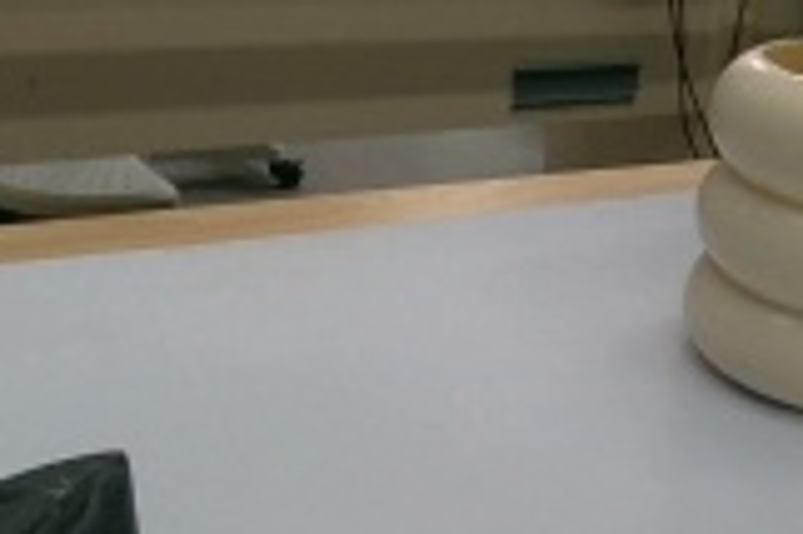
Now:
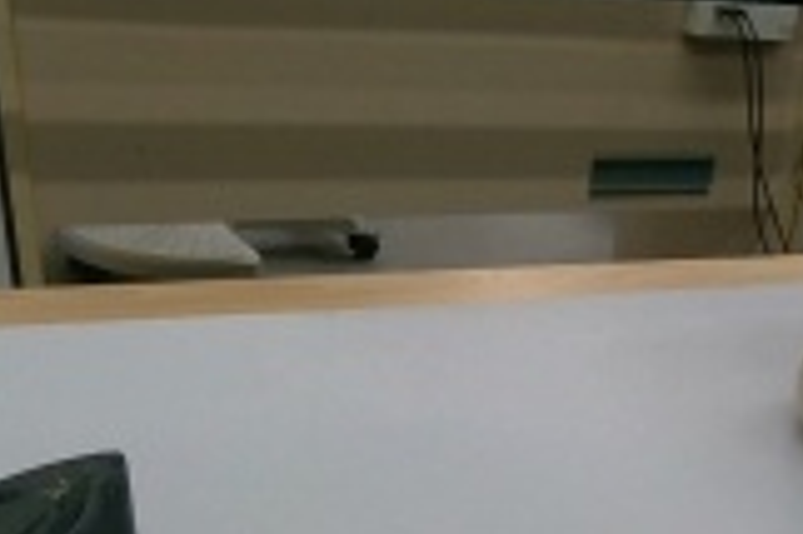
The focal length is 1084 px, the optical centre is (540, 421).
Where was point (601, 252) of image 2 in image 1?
[527, 167]
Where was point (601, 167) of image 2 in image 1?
[522, 78]
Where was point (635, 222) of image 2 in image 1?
[565, 134]
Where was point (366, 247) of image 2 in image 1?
[290, 173]
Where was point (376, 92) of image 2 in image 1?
[280, 9]
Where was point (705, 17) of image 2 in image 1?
out of view
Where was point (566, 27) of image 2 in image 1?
out of view
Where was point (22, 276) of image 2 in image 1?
out of view
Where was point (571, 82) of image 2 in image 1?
out of view
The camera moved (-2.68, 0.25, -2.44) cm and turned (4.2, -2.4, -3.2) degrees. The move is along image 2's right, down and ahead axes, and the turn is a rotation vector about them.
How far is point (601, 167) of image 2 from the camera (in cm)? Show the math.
Same point in image 1: (522, 78)
Lens distortion: small
Without the rotation = (522, 78) rotated by (-4.2, 2.4, 3.2) degrees = (584, 164)
Shift in x = 584 - 601 = -17 px
Pixels from centre = 584 - 540 = 44 px
Depth = (focal length * move right - pixels from centre * move ahead) / shift = (1084 * (-2.68) - 44 * (-2.44)) / (-17) = (-2905.12 - (-107.36)) / (-17) = -2797.76 / (-17) = 164.6 cm
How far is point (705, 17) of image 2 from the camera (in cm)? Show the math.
Same point in image 1: out of view, so can't triangulate
Depth: about 156.0 cm
